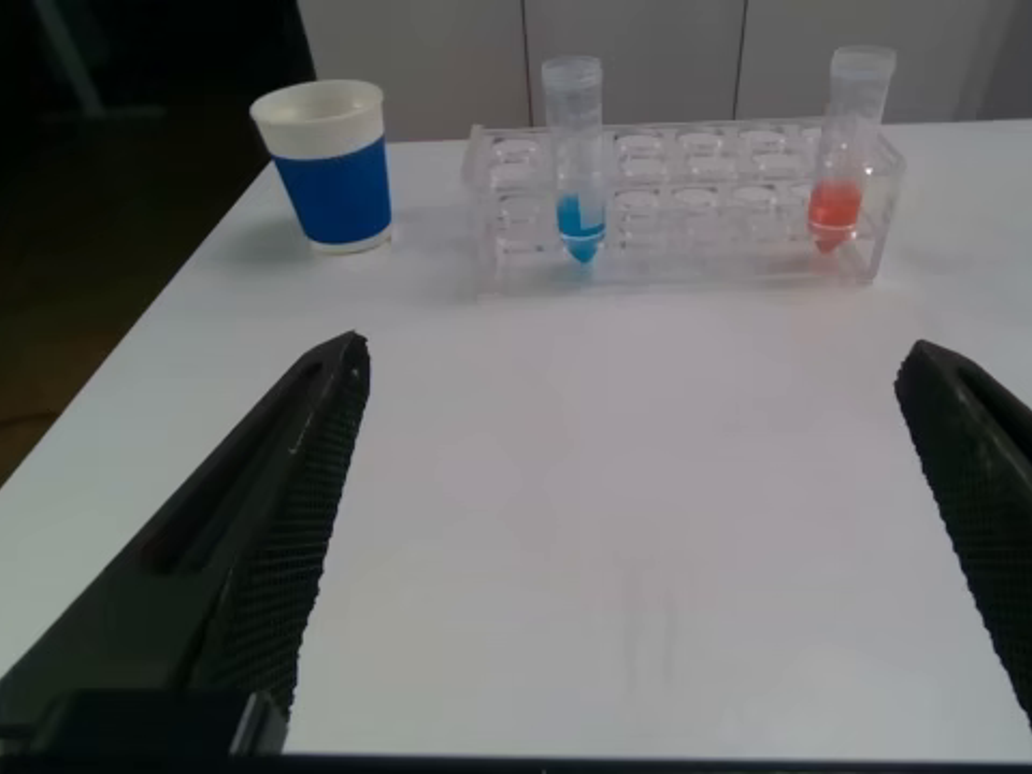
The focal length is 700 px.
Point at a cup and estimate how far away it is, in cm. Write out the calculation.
Pixel: (338, 185)
Endpoints: (314, 83), (327, 252)
Apparent span = sqrt((327 - 314)^2 + (252 - 83)^2) = 169 px
True span: about 10.8 cm
Depth = focal length * true span / apparent span = 700 * 10.8 / 169 = 44.7 cm
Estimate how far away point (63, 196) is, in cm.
231.9
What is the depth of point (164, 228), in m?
2.125
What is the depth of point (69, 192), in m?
2.331
